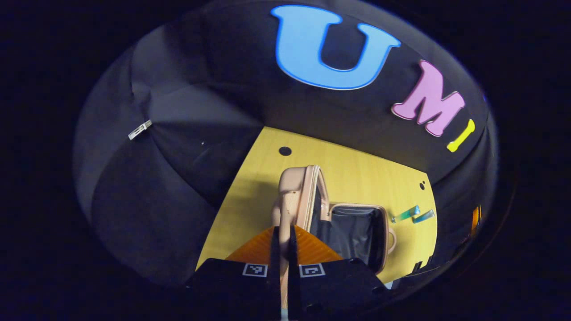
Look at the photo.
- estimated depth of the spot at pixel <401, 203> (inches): 20
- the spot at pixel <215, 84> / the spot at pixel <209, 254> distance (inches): 26
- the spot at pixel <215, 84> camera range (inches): 16
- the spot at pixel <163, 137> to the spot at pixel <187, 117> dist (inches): 5
